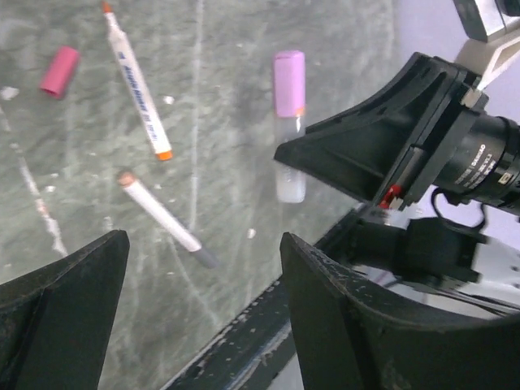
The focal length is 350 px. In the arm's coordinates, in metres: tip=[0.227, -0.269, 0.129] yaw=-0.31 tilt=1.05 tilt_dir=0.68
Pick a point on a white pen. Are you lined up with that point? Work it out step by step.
White pen: pixel (133, 187)
Spot straight below the gripper: (83, 211)
Offset right in the image ≈ 0.034 m
Offset up in the image ≈ 0.016 m
Image right, in the arm's axes = (cos(yaw), sin(yaw)) = (cos(-0.31), sin(-0.31)) = (0.952, -0.305)
Image up, in the arm's axes = (-sin(yaw), cos(yaw)) = (0.305, 0.952)
Move = offset right × image right + offset up × image up = 0.034 × (0.952, -0.305) + 0.016 × (0.305, 0.952) = (0.037, 0.005) m
Target = tip + move = (0.227, -0.269) + (0.037, 0.005) = (0.264, -0.264) m
Length of the move = √(0.037² + 0.005²) = 0.037 m
Lined up (within 0.02 m)? 0.037 ≥ 0.02, so no
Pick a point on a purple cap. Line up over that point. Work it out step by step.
Purple cap: pixel (288, 60)
Spot straight below the gripper: (83, 211)
Offset right in the image ≈ 0.109 m
Offset up in the image ≈ 0.105 m
Image right, in the arm's axes = (cos(yaw), sin(yaw)) = (cos(-0.31), sin(-0.31)) = (0.952, -0.305)
Image up, in the arm's axes = (-sin(yaw), cos(yaw)) = (0.305, 0.952)
Move = offset right × image right + offset up × image up = 0.109 × (0.952, -0.305) + 0.105 × (0.305, 0.952) = (0.136, 0.067) m
Target = tip + move = (0.227, -0.269) + (0.136, 0.067) = (0.363, -0.202) m
Length of the move = √(0.136² + 0.067²) = 0.152 m
Lined up before the move (within 0.02 m)? 0.152 ≥ 0.02, so no
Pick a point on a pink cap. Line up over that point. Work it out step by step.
Pink cap: pixel (57, 77)
Spot straight below the gripper: (83, 211)
Offset right in the image ≈ -0.020 m
Offset up in the image ≈ 0.083 m
Image right, in the arm's axes = (cos(yaw), sin(yaw)) = (cos(-0.31), sin(-0.31)) = (0.952, -0.305)
Image up, in the arm's axes = (-sin(yaw), cos(yaw)) = (0.305, 0.952)
Move = offset right × image right + offset up × image up = -0.020 × (0.952, -0.305) + 0.083 × (0.305, 0.952) = (0.006, 0.085) m
Target = tip + move = (0.227, -0.269) + (0.006, 0.085) = (0.233, -0.184) m
Length of the move = √(0.006² + 0.085²) = 0.085 m
Lined up before the move (within 0.02 m)? 0.085 ≥ 0.02, so no
